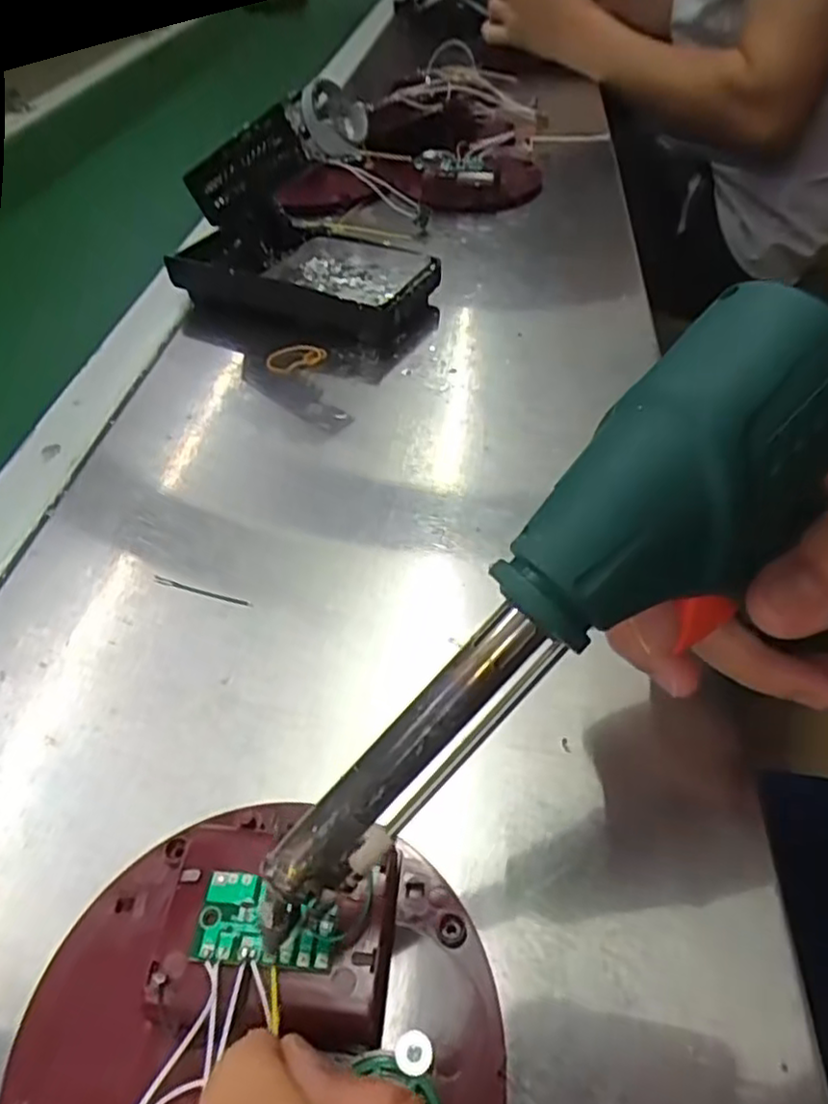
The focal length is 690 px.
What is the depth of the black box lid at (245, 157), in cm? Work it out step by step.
Endpoints: (198, 207), (298, 132)
Actual size: about 7.4 cm
Size in the image = sqrt((298 - 198)^2 + (207 - 132)^2) = 125 px
Depth = focal length * actual size / size in the image = 690 * 7.4 / 125 = 40.8 cm
